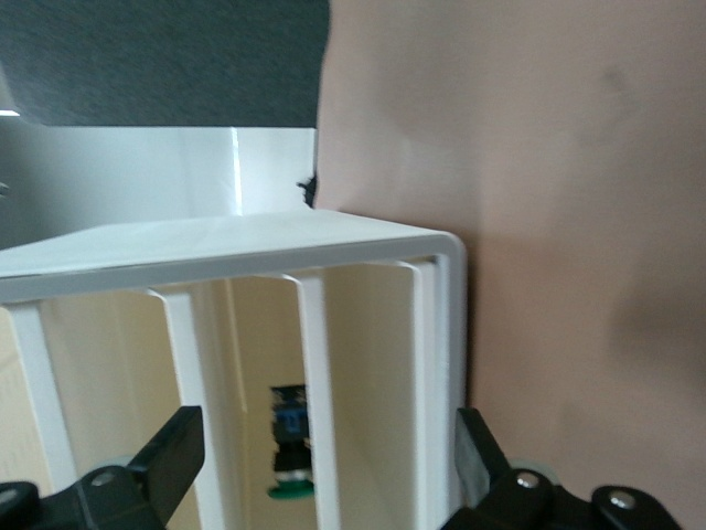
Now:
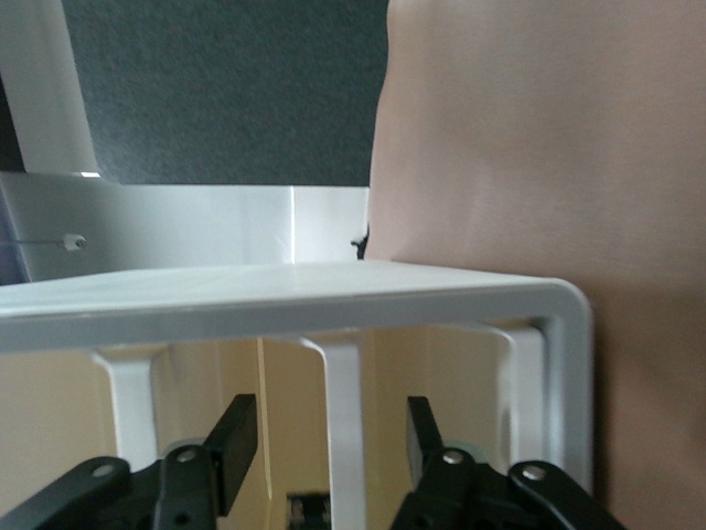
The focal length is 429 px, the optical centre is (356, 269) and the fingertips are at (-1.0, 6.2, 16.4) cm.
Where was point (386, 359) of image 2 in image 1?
[339, 288]
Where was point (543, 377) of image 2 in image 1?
[437, 293]
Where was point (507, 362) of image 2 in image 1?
[416, 285]
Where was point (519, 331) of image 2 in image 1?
[422, 264]
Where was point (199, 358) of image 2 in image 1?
[201, 289]
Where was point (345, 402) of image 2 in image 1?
[314, 314]
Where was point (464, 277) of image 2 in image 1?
[388, 230]
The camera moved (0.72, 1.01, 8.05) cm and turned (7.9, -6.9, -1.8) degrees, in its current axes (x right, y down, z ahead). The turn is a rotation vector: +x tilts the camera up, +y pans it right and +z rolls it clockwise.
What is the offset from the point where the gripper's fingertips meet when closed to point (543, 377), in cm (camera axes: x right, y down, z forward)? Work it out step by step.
Same point in image 1: (437, 293)
Lens distortion: small
Without the rotation = (437, 293) rotated by (-7.9, 6.9, 1.8) degrees = (492, 358)
Disparity in x = 492 - 543 = -51 px
Pixels from centre = 492 - 356 = 136 px
Depth = (focal length × move right - pixels from centre × move ahead) / disparity = (429 × 0.72 - 136 × 8.05) / (-51) = (308.88 - 1094.8) / (-51) = -785.92 / (-51) = 15.4 cm
Right of the camera = (x - centre x) × depth / focal length = (543 - 356) × 15.4 / 429 = 6.7 cm
Down from the camera = (y - centre y) × depth / focal length = (377 - 269) × 15.4 / 429 = 3.9 cm
Offset = (right, down, depth) - fingertips = (6.7, 3.9, 15.4) - (-1.0, 6.2, 16.4) = (7.7, -2.3, -1.0) cm
Between the fingers? no
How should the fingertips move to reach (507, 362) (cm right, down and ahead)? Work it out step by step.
Same point in image 1: (416, 285)
Lens distortion: small
Without the rotation = (416, 285) rotated by (-7.9, 6.9, 1.8) degrees = (470, 349)
Disparity in x = 470 - 507 = -37 px
Pixels from centre = 470 - 356 = 114 px
Depth = (focal length × move right - pixels from centre × move ahead) / disparity = (429 × 0.72 - 114 × 8.05) / (-37) = (308.88 - 917.7) / (-37) = -608.82 / (-37) = 16.5 cm
Right of the camera = (x - centre x) × depth / focal length = (507 - 356) × 16.5 / 429 = 5.8 cm
Down from the camera = (y - centre y) × depth / focal length = (362 - 269) × 16.5 / 429 = 3.6 cm
Offset = (right, down, depth) - fingertips = (5.8, 3.6, 16.5) - (-1.0, 6.2, 16.4) = (6.8, -2.6, 0.1) cm
Between the fingers? no
